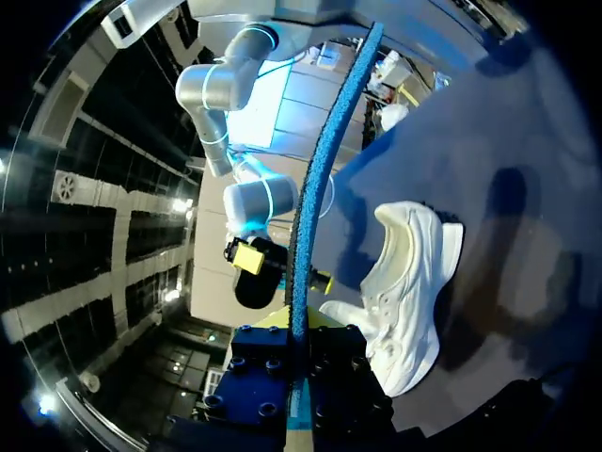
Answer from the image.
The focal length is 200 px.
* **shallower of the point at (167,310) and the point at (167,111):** the point at (167,111)
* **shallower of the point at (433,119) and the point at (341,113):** the point at (341,113)
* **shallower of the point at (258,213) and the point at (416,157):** the point at (416,157)
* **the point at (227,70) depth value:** 31.1 centimetres
